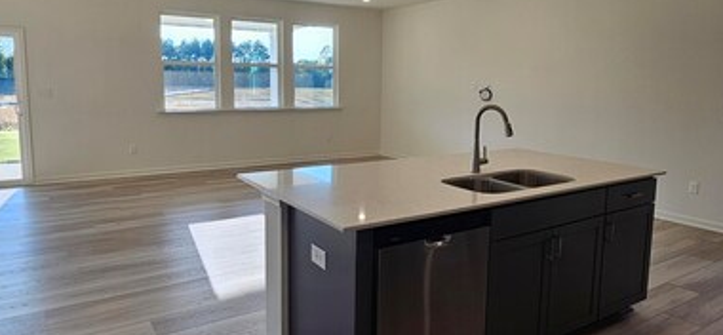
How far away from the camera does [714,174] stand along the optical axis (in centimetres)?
473

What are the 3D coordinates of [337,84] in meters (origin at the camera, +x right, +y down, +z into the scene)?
(-0.40, -1.38, 8.57)

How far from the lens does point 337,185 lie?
2.45 metres

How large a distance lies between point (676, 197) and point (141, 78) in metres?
6.39

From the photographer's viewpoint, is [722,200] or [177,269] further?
[722,200]

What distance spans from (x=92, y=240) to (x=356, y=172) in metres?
2.75

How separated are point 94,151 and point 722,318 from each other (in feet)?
22.0

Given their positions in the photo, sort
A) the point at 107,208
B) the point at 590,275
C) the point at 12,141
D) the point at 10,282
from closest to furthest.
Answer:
the point at 590,275, the point at 10,282, the point at 107,208, the point at 12,141

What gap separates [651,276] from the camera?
3.70m

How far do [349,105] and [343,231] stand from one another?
7.00m

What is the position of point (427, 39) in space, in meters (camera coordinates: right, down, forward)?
(1.00, -1.97, 7.90)

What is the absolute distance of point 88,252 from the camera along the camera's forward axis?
13.4ft

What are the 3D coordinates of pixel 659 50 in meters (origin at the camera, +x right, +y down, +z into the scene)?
(2.87, -1.13, 4.98)

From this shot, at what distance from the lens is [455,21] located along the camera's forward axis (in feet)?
24.0

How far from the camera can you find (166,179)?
6853mm

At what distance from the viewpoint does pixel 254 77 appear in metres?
7.83

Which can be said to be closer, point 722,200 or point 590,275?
point 590,275

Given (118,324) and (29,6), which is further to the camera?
(29,6)

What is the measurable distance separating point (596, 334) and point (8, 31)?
666cm

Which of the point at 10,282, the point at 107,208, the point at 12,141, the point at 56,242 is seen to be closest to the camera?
the point at 10,282

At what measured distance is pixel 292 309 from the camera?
241cm

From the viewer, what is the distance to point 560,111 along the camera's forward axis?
600 centimetres

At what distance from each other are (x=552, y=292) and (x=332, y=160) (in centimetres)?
613
